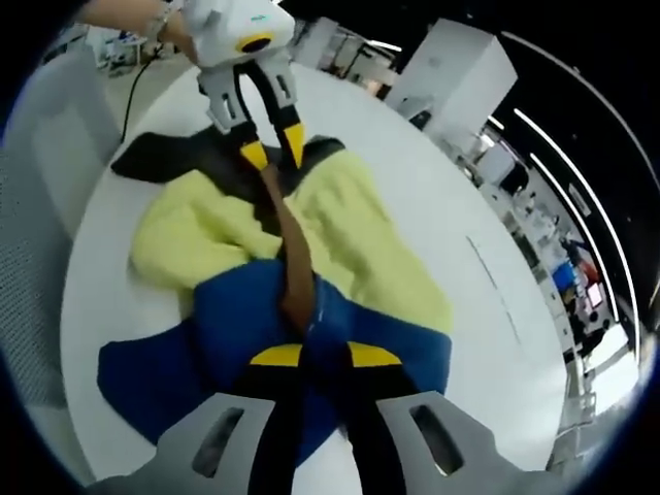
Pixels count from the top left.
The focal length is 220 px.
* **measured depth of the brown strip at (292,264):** 127 mm
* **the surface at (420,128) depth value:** 2288 mm
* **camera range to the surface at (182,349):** 93 mm
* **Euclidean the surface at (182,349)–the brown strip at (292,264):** 84 mm
